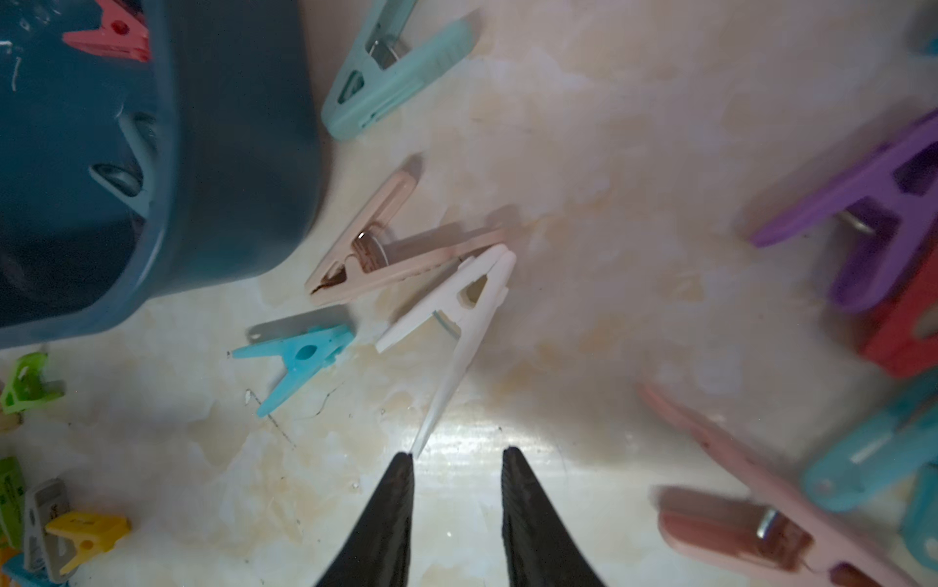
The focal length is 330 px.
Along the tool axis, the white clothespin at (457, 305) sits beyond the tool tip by 0.045 m.
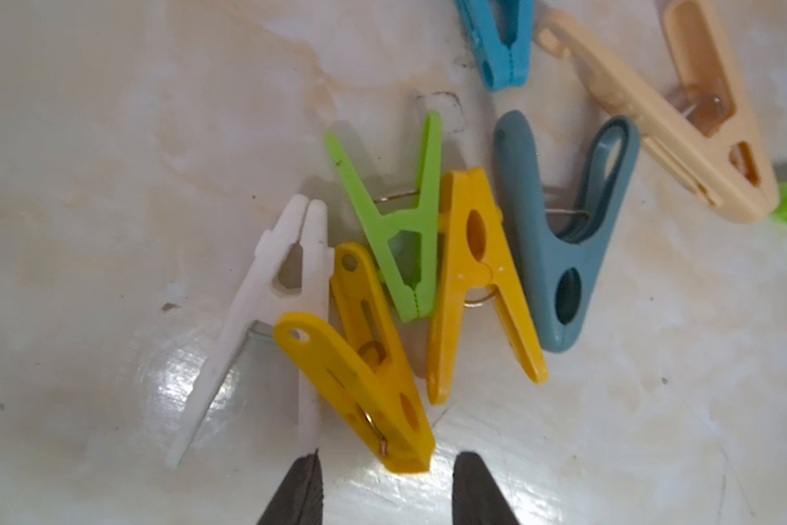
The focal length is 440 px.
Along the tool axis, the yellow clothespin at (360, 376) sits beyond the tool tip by 0.010 m.
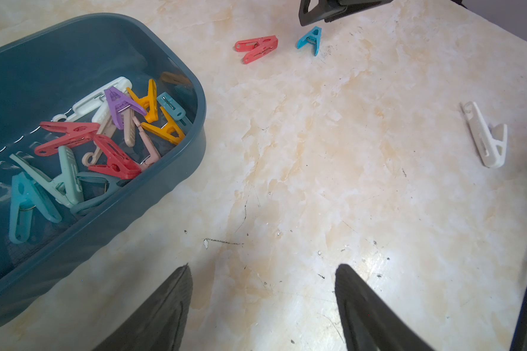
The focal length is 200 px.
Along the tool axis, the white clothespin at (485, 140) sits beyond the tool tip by 0.153 m.
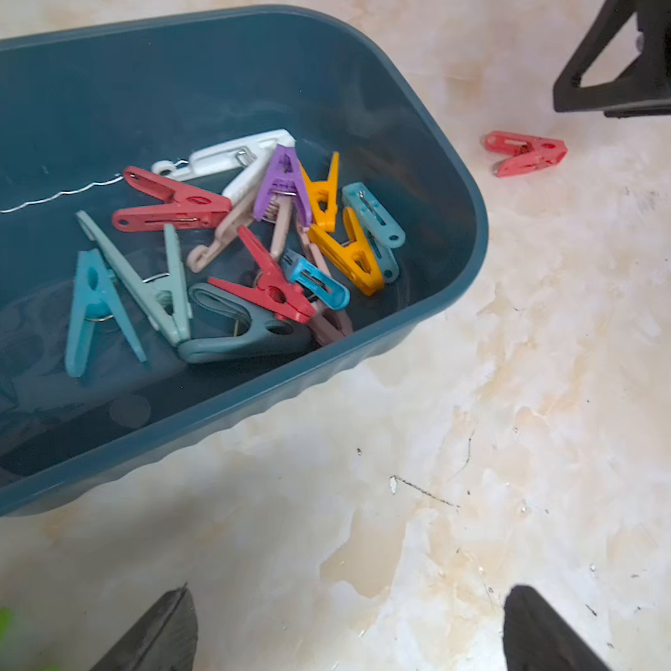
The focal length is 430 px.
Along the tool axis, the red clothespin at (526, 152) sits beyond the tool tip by 0.264 m.
